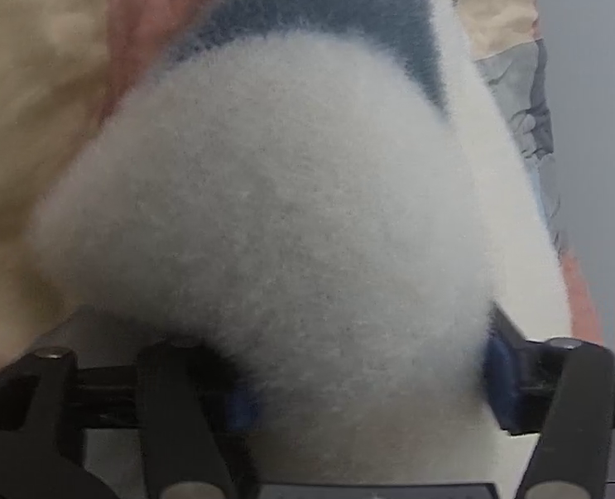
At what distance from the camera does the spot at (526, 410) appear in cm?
10 cm
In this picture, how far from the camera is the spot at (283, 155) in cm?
10 cm
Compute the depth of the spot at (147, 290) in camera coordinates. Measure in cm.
11 cm
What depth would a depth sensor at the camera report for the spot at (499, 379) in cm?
11 cm
